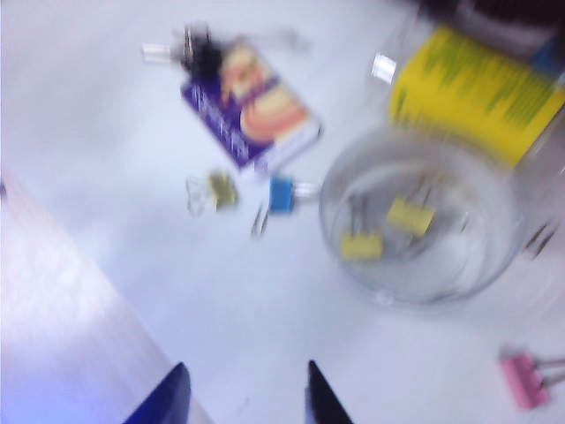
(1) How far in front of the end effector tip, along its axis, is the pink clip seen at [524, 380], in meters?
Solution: About 0.076 meters
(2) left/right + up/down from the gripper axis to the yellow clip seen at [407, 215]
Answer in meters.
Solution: 0.081 meters to the right, 0.052 meters down
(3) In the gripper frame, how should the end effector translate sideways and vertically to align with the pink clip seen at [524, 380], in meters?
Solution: 0.134 meters to the right, 0.107 meters down
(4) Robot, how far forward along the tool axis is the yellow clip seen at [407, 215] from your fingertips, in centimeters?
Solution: About 15.2 centimeters
